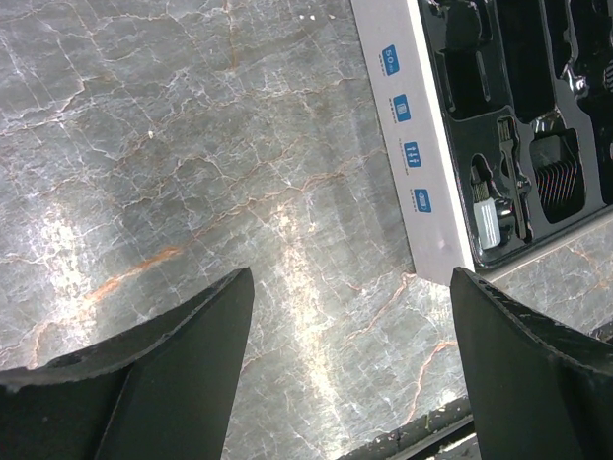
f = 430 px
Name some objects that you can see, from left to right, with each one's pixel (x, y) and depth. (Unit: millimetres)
1. small brush: [505, 130], 275 mm
2. black comb: [556, 182], 303 mm

